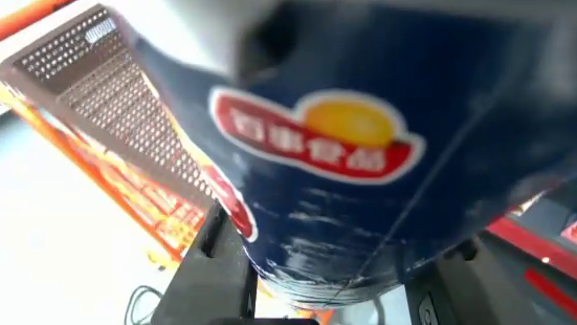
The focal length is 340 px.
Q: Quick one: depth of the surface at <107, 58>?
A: 577mm.
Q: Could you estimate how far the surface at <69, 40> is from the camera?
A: 554mm.
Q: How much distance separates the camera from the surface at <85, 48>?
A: 562mm.
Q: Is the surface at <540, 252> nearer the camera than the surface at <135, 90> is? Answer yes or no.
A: No.
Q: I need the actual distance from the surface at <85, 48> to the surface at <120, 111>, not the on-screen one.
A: 135mm.
